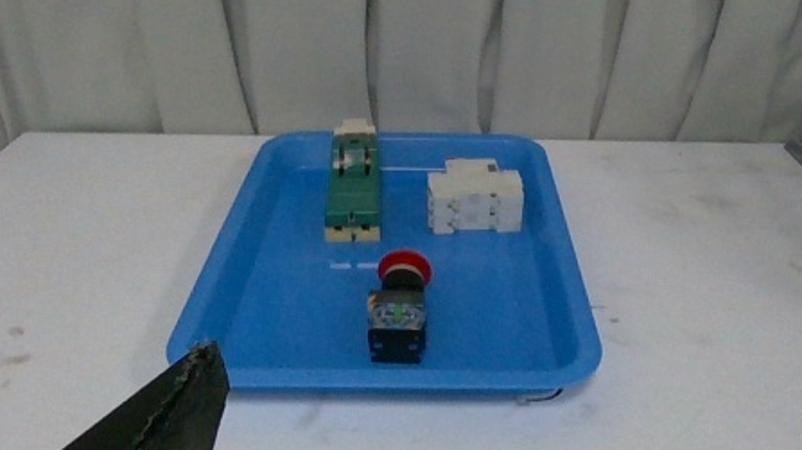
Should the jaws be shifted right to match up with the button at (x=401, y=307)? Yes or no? No.
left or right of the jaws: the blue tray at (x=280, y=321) left
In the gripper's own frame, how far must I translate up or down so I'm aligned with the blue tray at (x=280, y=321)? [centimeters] down 25.0
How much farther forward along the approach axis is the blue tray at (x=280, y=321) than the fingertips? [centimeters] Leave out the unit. 31.2
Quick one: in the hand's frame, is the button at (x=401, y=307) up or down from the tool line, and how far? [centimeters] down 22.1
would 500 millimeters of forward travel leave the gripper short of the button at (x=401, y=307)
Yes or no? No.
